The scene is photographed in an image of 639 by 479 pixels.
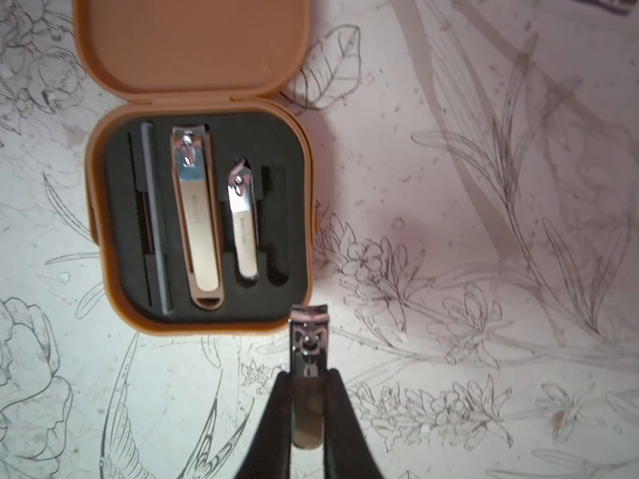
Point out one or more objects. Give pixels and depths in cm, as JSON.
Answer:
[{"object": "large clipper", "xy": [195, 216], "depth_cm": 12.7}, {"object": "small metal clipper", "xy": [309, 340], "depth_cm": 8.9}, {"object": "file", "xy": [155, 216], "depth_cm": 12.8}, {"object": "open tan nail clipper case", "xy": [199, 315], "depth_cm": 14.0}]

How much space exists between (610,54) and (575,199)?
66 mm

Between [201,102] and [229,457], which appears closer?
[201,102]

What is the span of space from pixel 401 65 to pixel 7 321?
0.261 m

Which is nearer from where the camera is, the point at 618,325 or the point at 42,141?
the point at 42,141

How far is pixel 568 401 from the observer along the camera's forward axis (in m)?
0.169

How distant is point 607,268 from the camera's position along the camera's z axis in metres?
0.155

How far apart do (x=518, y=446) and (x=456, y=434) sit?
0.128 feet

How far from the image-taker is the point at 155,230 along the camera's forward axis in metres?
0.129

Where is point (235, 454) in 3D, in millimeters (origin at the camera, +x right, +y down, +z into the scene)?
(-54, 127, 171)

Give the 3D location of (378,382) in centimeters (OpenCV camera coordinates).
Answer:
(3.4, 8.0, 16.4)

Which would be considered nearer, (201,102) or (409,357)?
(201,102)

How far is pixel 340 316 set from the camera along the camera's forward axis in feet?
0.513

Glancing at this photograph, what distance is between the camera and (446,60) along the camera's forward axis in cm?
13.4

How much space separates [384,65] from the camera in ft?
0.439

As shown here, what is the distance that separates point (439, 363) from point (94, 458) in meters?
0.225

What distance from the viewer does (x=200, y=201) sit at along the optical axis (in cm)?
12.6

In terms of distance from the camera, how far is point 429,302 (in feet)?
0.512
